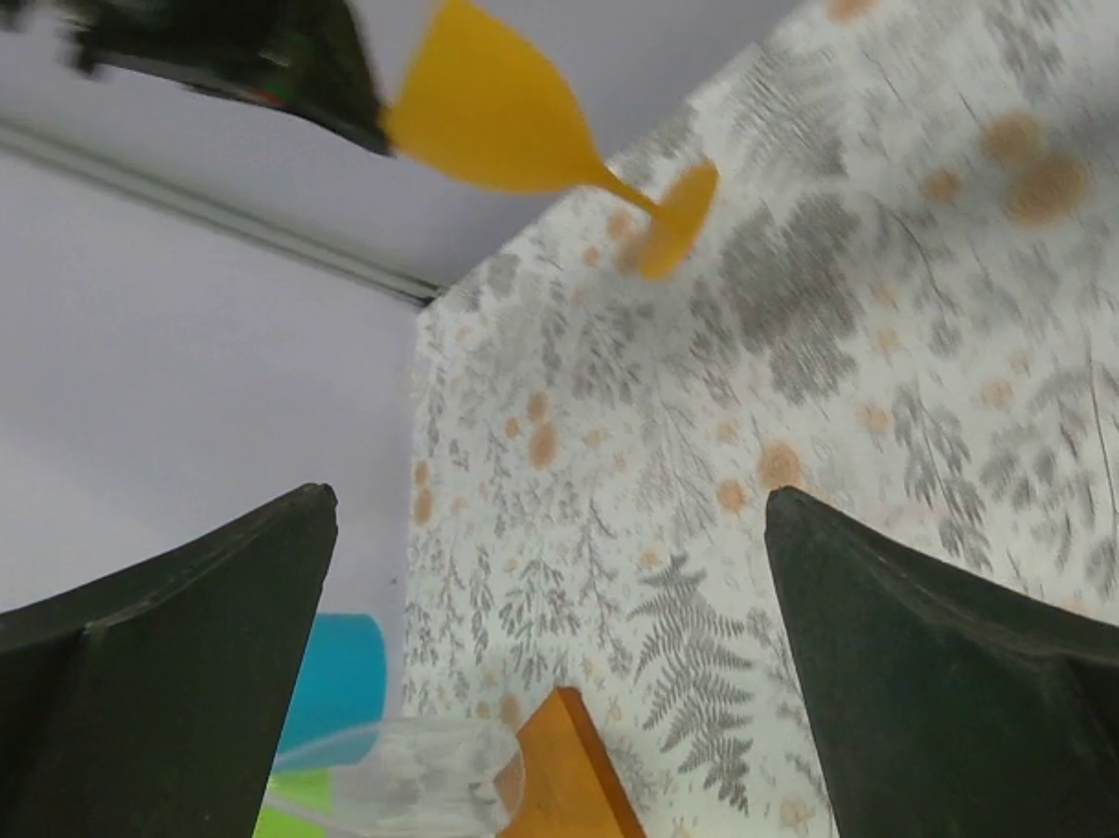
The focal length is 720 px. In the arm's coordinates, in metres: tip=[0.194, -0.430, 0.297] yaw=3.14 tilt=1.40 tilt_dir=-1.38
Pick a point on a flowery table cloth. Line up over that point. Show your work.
Flowery table cloth: at (901, 328)
Going straight down, the gripper lands at: (1029, 628)
Offset right in the image ≈ -0.022 m
Offset up in the image ≈ 0.167 m
Image right, in the arm's axes = (cos(yaw), sin(yaw)) = (cos(3.14), sin(3.14)) = (-1.000, 0.002)
Image up, in the arm's axes = (-sin(yaw), cos(yaw)) = (-0.002, -1.000)
Move = offset right · image right + offset up · image up = -0.022 · (-1.000, 0.002) + 0.167 · (-0.002, -1.000) = (0.022, -0.167) m
New position = tip + move = (0.194, -0.430) + (0.022, -0.167) = (0.216, -0.597) m
Length of the move = √(0.022² + (-0.167)²) = 0.168 m
Lined up before the move (within 0.02 m)? 0.168 ≥ 0.02, so no
